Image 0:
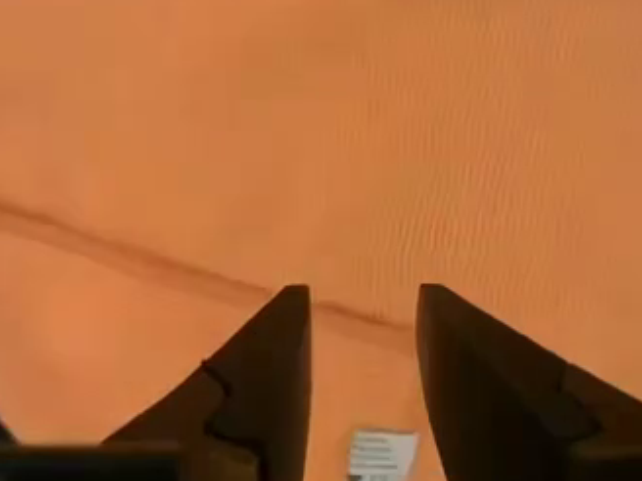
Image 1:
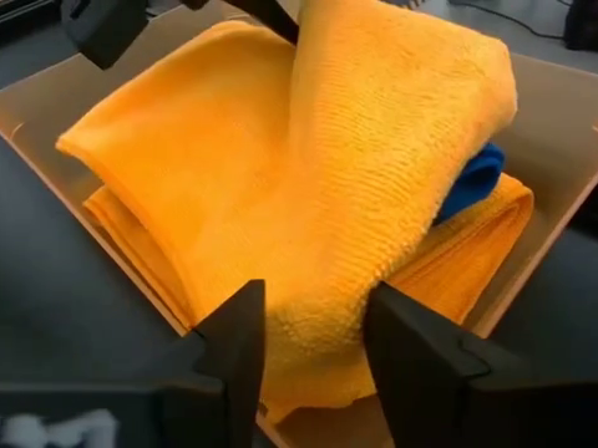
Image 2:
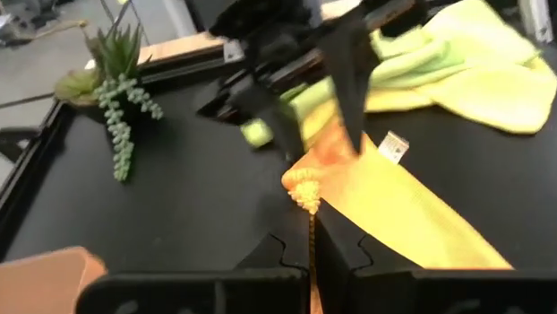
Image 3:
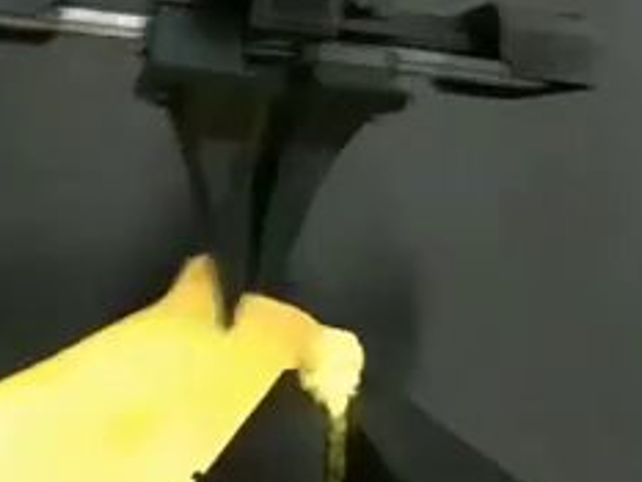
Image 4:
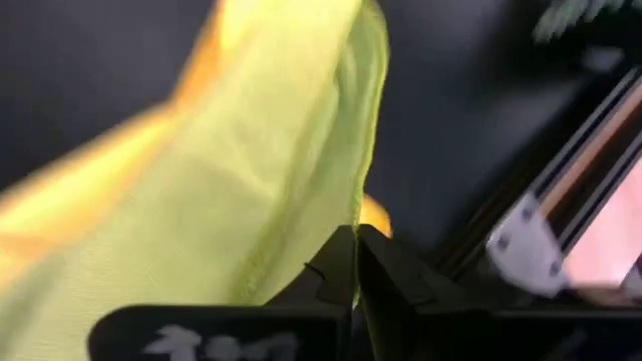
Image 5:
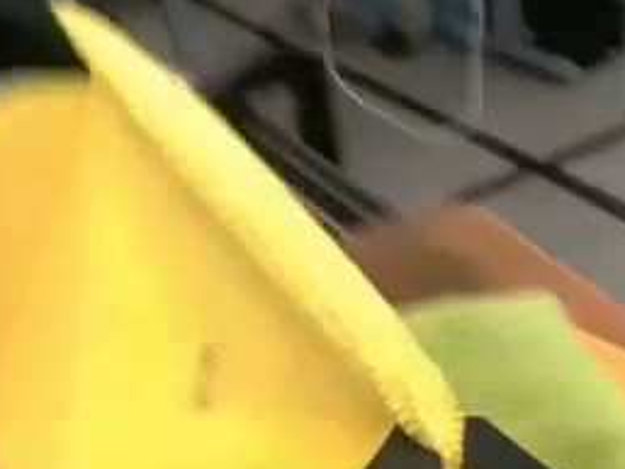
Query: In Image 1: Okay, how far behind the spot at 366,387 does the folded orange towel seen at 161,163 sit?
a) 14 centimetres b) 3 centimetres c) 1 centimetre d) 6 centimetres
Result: d
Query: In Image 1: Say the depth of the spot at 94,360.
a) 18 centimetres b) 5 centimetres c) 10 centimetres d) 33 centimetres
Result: a
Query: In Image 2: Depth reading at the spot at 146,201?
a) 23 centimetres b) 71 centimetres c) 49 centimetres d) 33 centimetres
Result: d
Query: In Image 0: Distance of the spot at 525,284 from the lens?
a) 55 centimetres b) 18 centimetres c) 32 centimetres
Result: b
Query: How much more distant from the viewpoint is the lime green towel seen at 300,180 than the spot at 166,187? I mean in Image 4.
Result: 3 centimetres
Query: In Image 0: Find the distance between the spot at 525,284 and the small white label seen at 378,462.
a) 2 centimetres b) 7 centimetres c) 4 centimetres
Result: b
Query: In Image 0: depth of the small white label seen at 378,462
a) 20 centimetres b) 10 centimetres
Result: a
